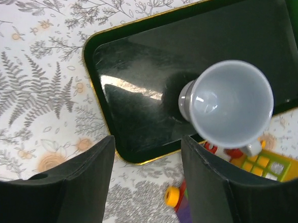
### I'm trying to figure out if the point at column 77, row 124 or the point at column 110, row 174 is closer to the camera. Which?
The point at column 110, row 174.

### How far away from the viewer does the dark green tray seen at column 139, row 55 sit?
0.280 metres.

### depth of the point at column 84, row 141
0.283 metres.

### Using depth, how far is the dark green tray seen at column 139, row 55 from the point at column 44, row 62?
0.131 metres.

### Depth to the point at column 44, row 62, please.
0.272 metres.

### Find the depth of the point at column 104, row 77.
0.277 metres.

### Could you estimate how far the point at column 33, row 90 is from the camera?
0.273 metres.

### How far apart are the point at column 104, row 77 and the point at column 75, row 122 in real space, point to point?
0.074 metres.

